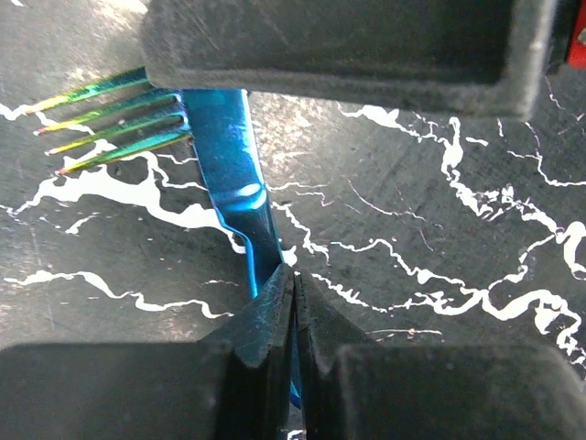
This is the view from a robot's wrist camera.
[INFO] farther from viewpoint point x=60, y=133 vs point x=339, y=142: point x=339, y=142
[INFO] Euclidean point x=379, y=79–point x=60, y=133 (millimetres): 103
[INFO] point x=172, y=247 distance from viewpoint (millimetres): 141
[INFO] 3D dist point x=171, y=83 to point x=462, y=263 (millimetres): 155
